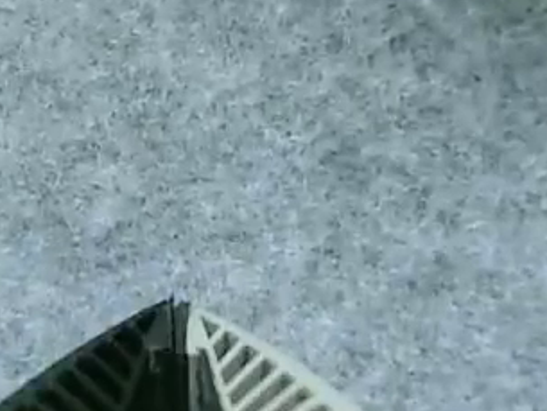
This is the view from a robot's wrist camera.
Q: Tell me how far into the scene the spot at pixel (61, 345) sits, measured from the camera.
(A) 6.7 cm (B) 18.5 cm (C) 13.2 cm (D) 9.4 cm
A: (C) 13.2 cm
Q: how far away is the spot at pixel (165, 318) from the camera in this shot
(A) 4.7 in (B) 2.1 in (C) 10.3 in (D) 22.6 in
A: (A) 4.7 in
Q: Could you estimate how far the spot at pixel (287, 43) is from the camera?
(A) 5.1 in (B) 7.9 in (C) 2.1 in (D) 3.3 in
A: (A) 5.1 in
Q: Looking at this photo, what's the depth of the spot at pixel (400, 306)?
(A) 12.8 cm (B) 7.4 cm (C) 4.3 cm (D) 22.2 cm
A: (A) 12.8 cm
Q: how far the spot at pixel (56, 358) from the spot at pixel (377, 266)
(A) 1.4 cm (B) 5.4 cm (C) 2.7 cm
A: (B) 5.4 cm
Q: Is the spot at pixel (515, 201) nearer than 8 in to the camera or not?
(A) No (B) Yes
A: (B) Yes
